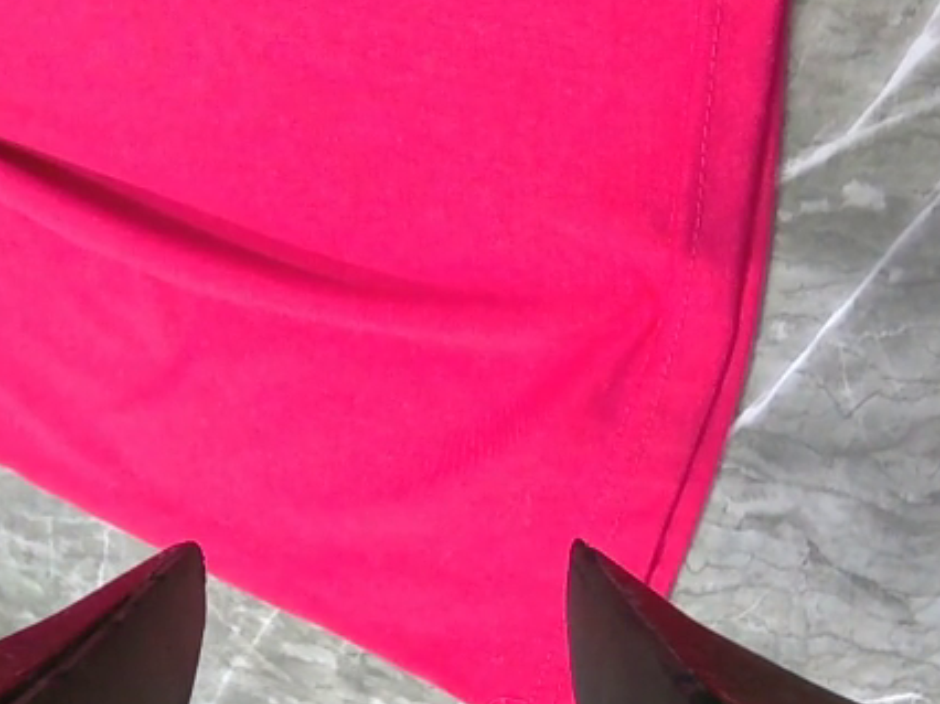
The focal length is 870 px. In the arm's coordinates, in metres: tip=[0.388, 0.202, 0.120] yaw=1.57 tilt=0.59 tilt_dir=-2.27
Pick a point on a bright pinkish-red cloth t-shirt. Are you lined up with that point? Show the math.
Bright pinkish-red cloth t-shirt: pixel (334, 254)
Going straight down, the gripper lands at: (572, 356)
Error right in the image: about -0.072 m
Error up in the image: about 0.018 m
Image right, in the arm's axes = (cos(yaw), sin(yaw)) = (cos(1.57), sin(1.57)) = (0.001, 1.000)
Image up, in the arm's axes = (-sin(yaw), cos(yaw)) = (-1.000, 0.001)
Move = error right * image right + error up * image up = -0.072 * (0.001, 1.000) + 0.018 * (-1.000, 0.001) = (-0.018, -0.072) m
Target = tip + move = (0.388, 0.202) + (-0.018, -0.072) = (0.370, 0.130) m
Length of the move = sqrt((-0.018)^2 + (-0.072)^2) = 0.074 m
Lined up (within 0.02 m)? 0.074 >= 0.02, so no
